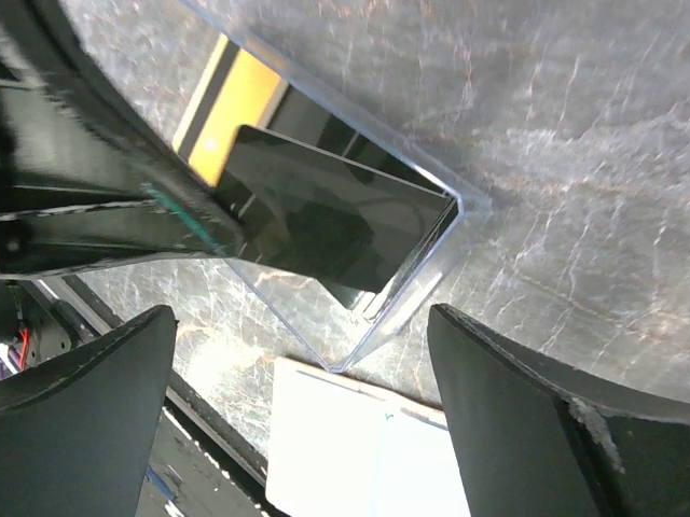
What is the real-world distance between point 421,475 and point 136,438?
18.7 cm

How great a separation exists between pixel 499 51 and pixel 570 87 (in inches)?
1.43

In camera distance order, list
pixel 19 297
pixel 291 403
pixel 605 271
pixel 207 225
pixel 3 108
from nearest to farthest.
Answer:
pixel 3 108 → pixel 207 225 → pixel 605 271 → pixel 291 403 → pixel 19 297

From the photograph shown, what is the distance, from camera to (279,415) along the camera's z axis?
0.296 metres

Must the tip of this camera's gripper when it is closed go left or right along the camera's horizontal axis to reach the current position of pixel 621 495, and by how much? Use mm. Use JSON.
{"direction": "right", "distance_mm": 51}

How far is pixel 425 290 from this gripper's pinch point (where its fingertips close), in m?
0.112

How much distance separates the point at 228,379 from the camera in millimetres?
320

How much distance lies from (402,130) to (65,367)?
200mm

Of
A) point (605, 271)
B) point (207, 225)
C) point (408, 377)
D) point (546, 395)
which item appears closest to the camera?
point (546, 395)

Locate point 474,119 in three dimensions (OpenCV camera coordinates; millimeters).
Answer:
(61, -67, 229)

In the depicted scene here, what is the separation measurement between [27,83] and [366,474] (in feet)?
0.807

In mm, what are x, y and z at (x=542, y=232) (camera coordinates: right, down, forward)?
(89, -12, 219)

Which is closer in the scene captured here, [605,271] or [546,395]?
[546,395]

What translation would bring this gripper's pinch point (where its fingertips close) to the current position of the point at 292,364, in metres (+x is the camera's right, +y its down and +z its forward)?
(-0.019, 0.049, 0.140)

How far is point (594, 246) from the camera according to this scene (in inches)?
8.28

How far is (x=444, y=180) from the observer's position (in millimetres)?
238

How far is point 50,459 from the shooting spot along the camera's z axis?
7.2 centimetres

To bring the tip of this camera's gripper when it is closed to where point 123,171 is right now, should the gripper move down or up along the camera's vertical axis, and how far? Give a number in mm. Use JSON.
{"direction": "up", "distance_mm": 44}

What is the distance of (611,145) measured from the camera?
20.4 cm

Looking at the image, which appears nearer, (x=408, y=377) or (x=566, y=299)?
(x=566, y=299)

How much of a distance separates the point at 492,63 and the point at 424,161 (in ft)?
0.176

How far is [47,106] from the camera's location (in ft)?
0.393

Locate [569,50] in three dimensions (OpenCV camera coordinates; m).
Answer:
(0.096, -0.090, 0.208)

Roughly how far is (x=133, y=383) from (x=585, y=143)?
200 mm

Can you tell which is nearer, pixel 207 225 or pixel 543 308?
pixel 207 225

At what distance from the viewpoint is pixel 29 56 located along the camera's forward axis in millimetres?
107

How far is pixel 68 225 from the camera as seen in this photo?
0.468 feet
